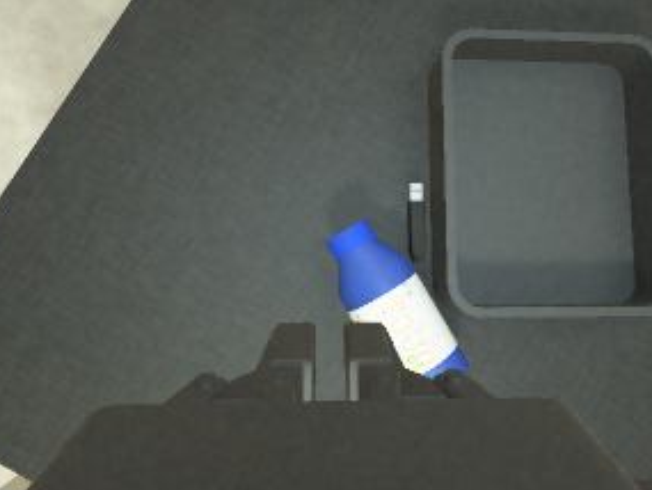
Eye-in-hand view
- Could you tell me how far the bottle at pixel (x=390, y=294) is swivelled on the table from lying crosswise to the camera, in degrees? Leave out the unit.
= 60
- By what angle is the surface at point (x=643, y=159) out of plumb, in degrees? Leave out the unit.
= 0
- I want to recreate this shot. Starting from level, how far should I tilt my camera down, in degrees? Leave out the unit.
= 85
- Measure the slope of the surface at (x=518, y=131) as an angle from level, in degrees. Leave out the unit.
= 0
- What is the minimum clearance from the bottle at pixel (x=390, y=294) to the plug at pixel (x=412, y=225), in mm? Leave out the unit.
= 10
